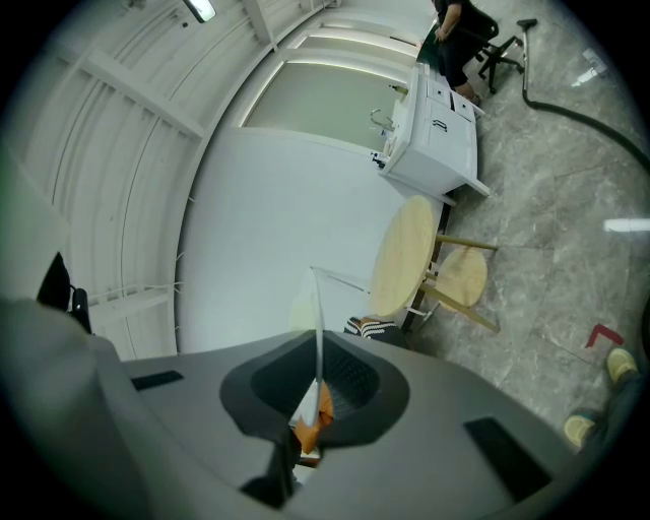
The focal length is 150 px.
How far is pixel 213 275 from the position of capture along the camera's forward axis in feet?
4.800

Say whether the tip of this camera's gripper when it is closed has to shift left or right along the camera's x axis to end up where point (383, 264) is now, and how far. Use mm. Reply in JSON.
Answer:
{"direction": "right", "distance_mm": 333}

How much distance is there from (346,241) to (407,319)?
3.178ft

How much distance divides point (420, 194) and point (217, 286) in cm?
227.0

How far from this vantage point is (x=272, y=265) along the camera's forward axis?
1.396 meters

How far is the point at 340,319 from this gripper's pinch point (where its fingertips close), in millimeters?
1394

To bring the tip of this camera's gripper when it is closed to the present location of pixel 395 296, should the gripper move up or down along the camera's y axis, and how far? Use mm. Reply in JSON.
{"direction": "down", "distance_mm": 92}

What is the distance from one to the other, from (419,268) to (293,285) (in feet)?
3.775

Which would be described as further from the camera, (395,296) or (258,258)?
(258,258)

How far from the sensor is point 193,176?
127.7cm

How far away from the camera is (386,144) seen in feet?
3.887

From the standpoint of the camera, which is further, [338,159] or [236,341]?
[236,341]

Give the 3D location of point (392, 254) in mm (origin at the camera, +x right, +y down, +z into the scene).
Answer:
(335, -20, 719)

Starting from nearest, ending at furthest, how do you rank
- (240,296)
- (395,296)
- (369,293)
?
1. (395,296)
2. (369,293)
3. (240,296)

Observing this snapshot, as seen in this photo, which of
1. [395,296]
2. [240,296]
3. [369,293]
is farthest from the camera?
[240,296]

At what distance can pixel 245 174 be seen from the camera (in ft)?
4.406

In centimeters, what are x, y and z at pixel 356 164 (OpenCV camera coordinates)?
(29.6, -86.3, 125.6)

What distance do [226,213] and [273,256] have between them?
2.265ft

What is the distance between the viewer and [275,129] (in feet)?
4.213

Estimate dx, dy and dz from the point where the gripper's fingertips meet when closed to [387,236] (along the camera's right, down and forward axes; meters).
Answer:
(0.386, -0.187, 0.773)

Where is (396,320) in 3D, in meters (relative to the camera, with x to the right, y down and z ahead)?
(0.697, 0.601, 1.345)

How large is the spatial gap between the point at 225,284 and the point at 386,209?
1.761 m

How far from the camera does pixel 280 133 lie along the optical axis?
1.282m

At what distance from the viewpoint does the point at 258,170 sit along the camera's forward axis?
4.362ft

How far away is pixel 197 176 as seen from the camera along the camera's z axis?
139.0 cm

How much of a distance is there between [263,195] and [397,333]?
5.495ft

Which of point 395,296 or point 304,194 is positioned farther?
point 304,194
